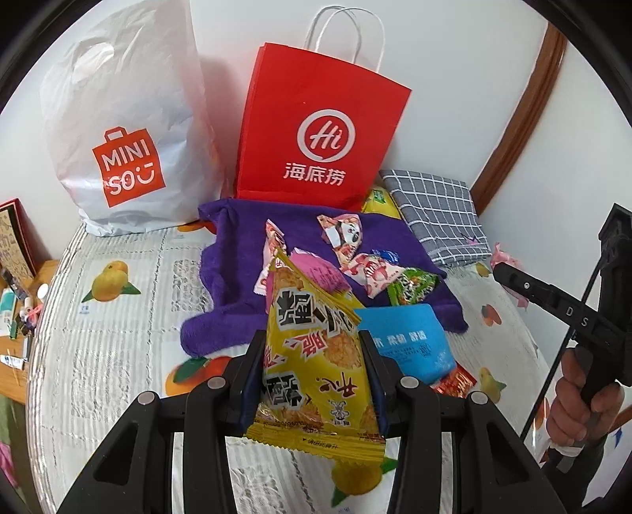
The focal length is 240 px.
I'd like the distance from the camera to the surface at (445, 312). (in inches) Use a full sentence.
The estimated depth of the surface at (445, 312) from the camera is 12.1 inches.
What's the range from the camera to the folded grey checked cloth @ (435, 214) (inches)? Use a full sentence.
From the lens, the folded grey checked cloth @ (435, 214) is about 19.3 inches away.
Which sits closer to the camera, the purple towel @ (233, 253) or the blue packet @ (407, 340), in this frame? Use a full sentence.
Between the purple towel @ (233, 253) and the blue packet @ (407, 340), the one closer to the camera is the blue packet.
